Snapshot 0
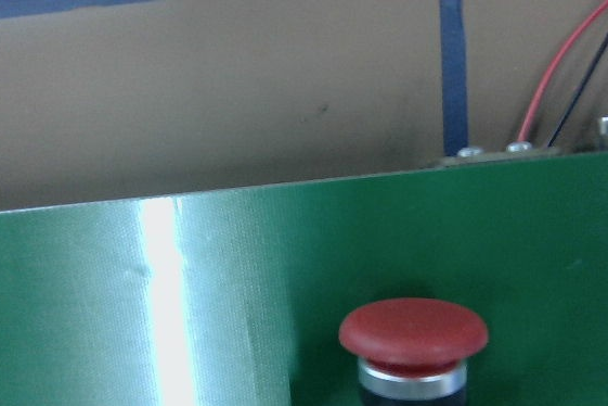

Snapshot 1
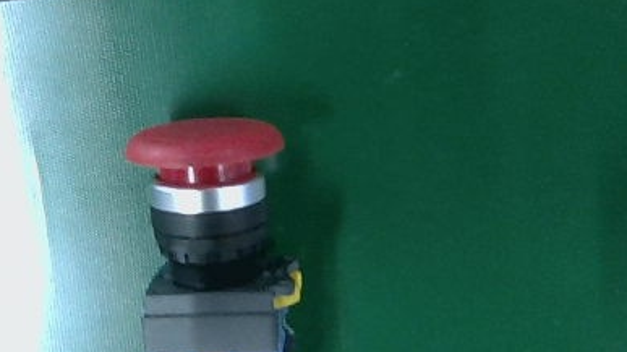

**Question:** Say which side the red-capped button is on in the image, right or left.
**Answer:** Left

